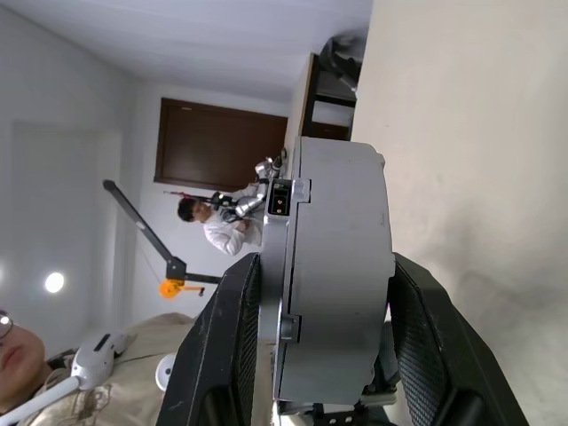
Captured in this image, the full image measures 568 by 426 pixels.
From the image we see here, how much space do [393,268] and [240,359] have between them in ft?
0.138

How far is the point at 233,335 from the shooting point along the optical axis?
67mm

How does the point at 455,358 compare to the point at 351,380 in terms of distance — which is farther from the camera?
the point at 351,380

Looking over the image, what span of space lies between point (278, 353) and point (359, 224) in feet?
0.130

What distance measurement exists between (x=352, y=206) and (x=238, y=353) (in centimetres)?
4.8

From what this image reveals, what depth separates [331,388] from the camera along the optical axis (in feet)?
0.313

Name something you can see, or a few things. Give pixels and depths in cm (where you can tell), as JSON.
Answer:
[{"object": "person", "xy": [218, 227]}, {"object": "lid", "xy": [333, 276], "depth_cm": 8.5}]

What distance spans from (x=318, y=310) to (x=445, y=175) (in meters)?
0.291

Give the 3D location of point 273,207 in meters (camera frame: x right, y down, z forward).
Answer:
(-0.002, -0.002, 0.096)

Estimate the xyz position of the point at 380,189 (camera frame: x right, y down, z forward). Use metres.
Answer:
(0.028, -0.006, 0.097)

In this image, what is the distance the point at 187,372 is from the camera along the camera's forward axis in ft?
0.206

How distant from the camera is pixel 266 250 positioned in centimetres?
9.2

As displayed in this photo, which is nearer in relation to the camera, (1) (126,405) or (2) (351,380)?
(2) (351,380)

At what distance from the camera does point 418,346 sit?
7.3cm

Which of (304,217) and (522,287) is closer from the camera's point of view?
(304,217)

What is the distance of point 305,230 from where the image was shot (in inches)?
3.50

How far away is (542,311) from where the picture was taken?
20.3cm

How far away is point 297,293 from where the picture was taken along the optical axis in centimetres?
8.5
